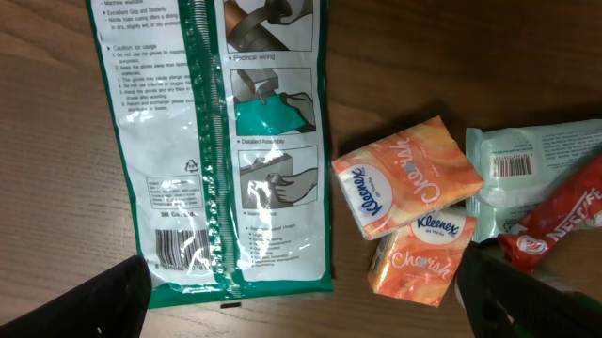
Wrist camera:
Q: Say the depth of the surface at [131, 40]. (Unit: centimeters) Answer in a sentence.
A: The surface at [131, 40] lies at roughly 17.3 cm from the camera.
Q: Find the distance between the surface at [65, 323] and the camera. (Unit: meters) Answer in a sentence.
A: From where the picture was taken, the surface at [65, 323] is about 0.062 m away.
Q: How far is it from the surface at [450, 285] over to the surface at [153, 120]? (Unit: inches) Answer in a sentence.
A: The actual distance between the surface at [450, 285] and the surface at [153, 120] is close to 10.2 in.
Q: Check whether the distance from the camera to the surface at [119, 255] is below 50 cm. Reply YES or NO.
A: YES
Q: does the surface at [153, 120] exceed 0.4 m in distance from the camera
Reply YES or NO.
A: NO
